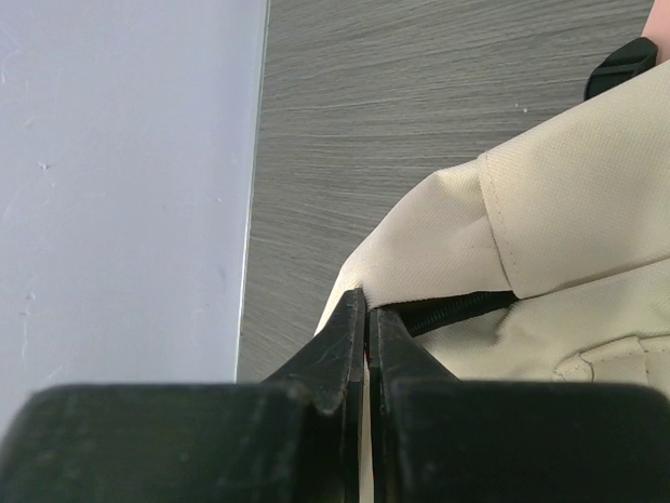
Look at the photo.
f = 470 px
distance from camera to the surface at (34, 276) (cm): 44
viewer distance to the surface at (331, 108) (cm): 38
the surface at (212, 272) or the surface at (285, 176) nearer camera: surface at (285, 176)
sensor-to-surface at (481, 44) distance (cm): 28
